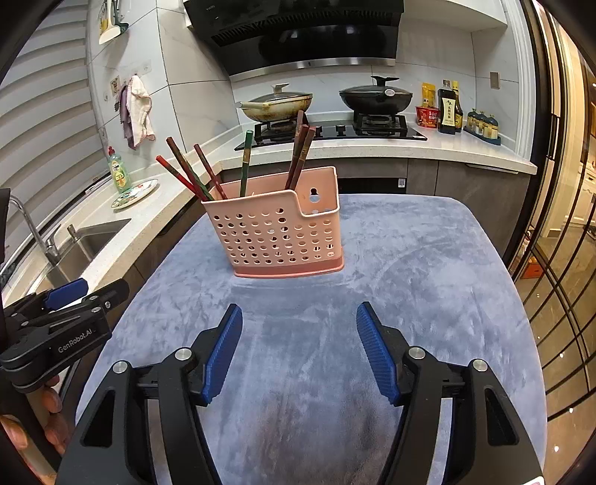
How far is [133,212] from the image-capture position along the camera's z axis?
1.793 ft

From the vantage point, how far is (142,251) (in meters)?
0.443

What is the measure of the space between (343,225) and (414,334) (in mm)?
256

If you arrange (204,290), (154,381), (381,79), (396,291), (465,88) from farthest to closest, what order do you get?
(465,88) > (381,79) > (204,290) > (396,291) > (154,381)

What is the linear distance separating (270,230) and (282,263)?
0.061 meters

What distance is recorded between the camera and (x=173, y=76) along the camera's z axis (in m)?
0.594

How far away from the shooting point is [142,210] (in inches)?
21.29

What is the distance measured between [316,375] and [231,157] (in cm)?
76.6

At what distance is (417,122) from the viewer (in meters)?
1.008

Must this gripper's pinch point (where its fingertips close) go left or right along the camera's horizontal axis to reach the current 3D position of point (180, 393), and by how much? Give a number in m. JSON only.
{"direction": "left", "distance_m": 0.038}

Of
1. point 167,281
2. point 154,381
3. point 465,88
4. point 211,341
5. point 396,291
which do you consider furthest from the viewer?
point 465,88

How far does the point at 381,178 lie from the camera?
74.6 centimetres

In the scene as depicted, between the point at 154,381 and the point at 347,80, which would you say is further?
the point at 347,80

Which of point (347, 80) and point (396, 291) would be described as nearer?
point (396, 291)

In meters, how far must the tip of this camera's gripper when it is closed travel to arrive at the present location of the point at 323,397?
0.146

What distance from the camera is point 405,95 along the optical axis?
68.3 cm

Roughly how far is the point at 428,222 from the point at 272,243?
1.022 ft

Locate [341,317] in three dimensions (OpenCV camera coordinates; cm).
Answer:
(5.4, 8.6, 28.6)

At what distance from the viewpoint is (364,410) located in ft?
0.618

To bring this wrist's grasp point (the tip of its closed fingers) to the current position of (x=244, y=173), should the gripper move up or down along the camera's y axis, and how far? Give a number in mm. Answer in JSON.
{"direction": "up", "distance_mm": 125}

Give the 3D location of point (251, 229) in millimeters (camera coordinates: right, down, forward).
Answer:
(-66, -29, 311)

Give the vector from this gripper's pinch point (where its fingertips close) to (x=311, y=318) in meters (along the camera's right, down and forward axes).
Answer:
(0.015, 0.051, 0.165)

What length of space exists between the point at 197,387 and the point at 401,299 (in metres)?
0.285

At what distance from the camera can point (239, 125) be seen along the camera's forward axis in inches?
46.96

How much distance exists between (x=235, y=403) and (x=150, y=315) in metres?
0.231

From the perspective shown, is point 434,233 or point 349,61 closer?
point 434,233

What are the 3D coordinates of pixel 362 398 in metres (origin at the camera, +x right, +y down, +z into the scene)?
(0.066, 0.154, 0.199)
